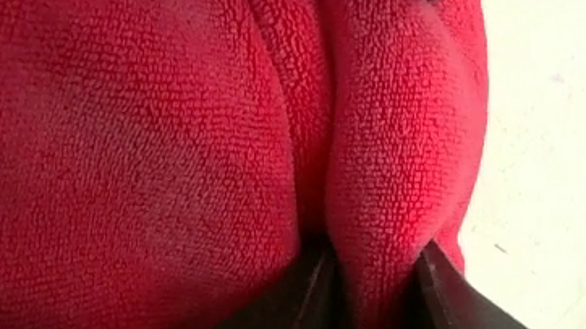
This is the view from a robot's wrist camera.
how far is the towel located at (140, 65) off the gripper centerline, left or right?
Left by 3.8 centimetres
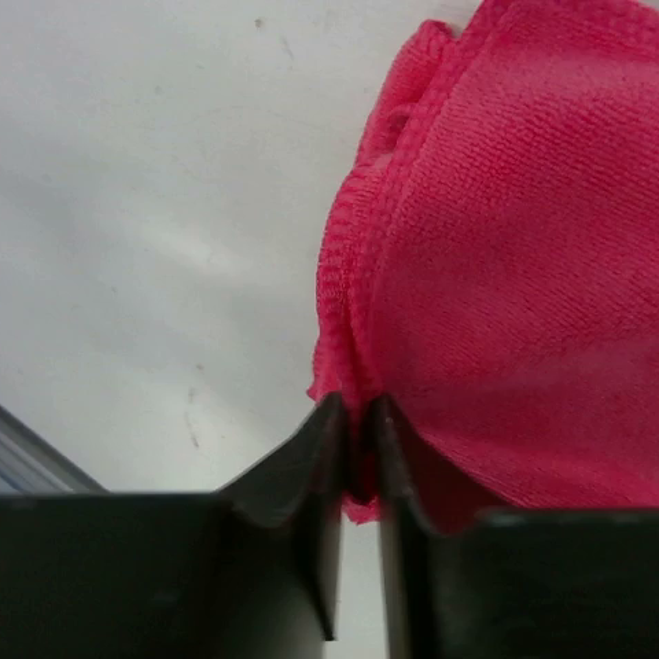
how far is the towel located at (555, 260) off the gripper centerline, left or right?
Right by 4.4 centimetres
